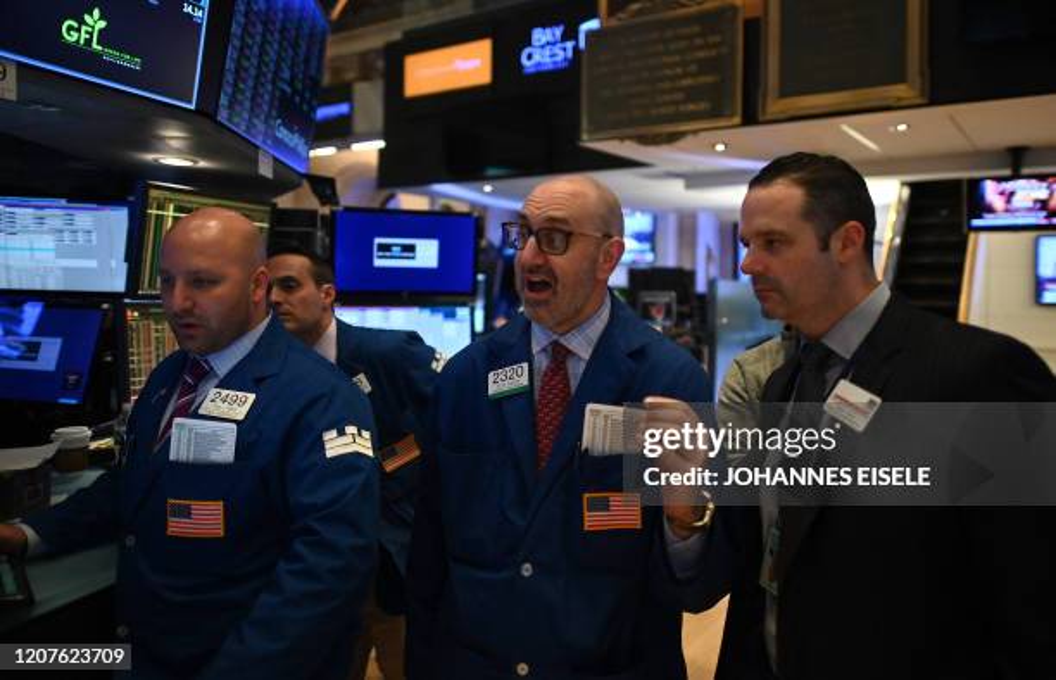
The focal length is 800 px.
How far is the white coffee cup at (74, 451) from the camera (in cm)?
219.5
